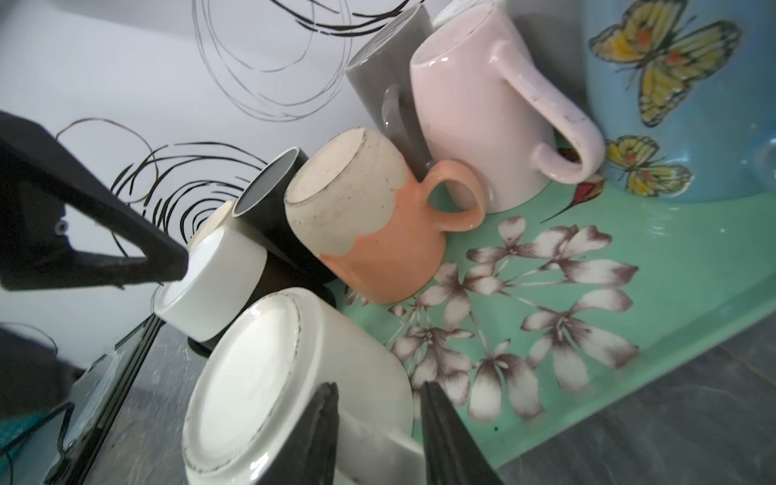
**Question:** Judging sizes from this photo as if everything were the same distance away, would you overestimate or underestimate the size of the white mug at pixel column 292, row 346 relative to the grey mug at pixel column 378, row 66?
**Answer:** overestimate

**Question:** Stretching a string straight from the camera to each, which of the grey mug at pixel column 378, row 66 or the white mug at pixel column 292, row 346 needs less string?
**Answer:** the white mug

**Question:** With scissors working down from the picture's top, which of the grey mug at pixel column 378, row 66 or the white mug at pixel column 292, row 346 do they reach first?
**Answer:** the grey mug

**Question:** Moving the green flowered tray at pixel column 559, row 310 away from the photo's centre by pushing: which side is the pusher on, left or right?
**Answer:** left

